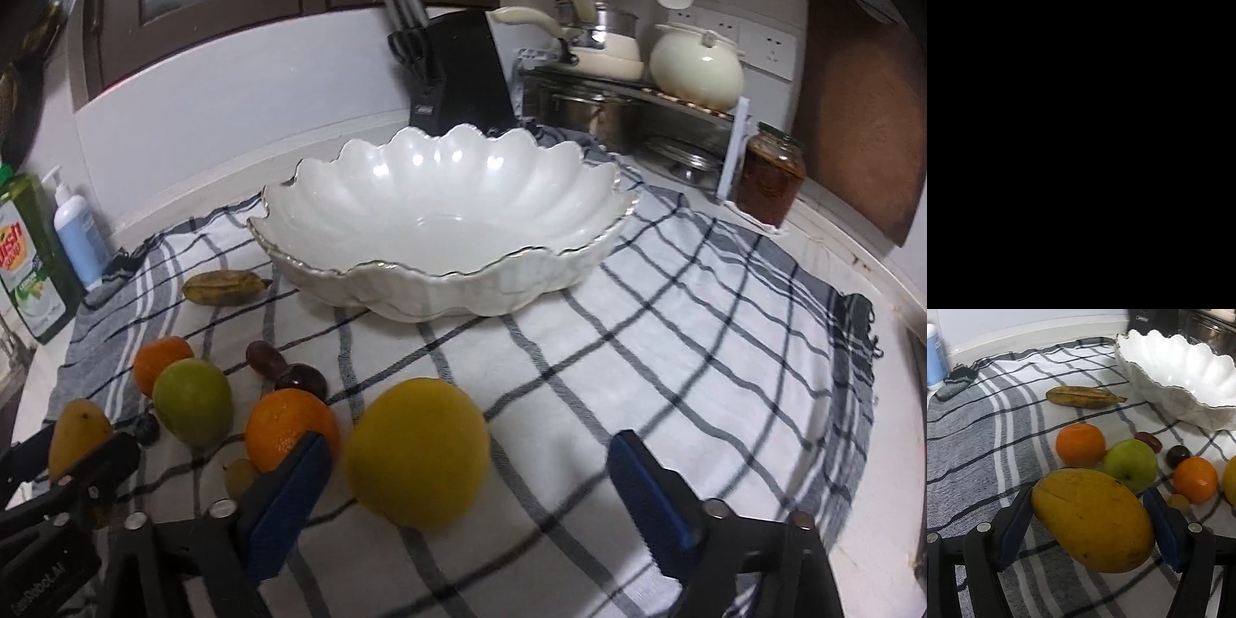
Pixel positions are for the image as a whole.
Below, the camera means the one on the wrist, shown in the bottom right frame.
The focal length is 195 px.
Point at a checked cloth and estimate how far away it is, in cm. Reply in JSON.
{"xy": [971, 445], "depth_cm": 20.2}
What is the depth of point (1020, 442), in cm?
21.2
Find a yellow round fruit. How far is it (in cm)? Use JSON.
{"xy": [1232, 481], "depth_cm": 14.9}
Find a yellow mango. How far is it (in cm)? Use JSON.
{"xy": [1093, 518], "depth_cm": 8.5}
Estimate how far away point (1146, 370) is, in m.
0.338
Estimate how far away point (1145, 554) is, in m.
0.079
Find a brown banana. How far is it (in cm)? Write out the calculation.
Location: (1085, 397)
Endpoints: (1046, 393), (1124, 401)
Span in the image = √((1124 - 1046)² + (401 - 393)²) = 78 px
True span ≈ 10.5 cm
Depth = focal length × true span / span in the image = 195 × 10.5 / 78 = 26.2 cm
